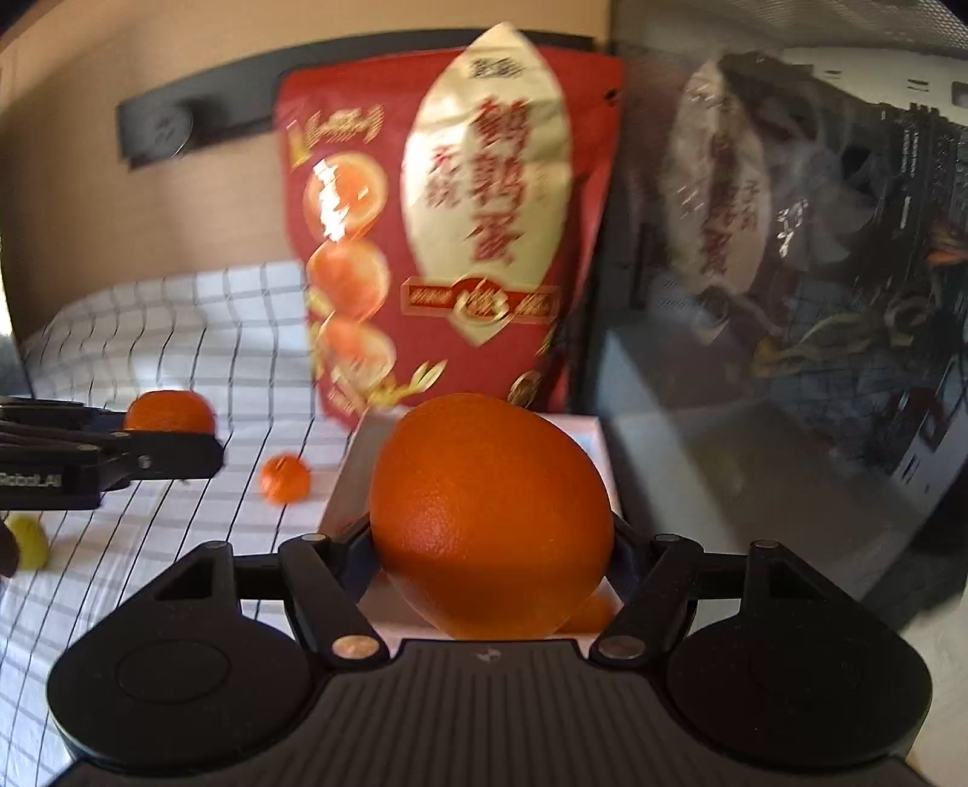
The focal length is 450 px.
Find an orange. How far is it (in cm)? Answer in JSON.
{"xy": [492, 514], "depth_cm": 9.6}
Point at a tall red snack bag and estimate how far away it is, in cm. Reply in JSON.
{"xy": [448, 181], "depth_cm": 29.2}
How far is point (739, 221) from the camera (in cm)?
20.4
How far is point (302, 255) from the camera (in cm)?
35.5
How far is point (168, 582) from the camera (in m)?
0.064
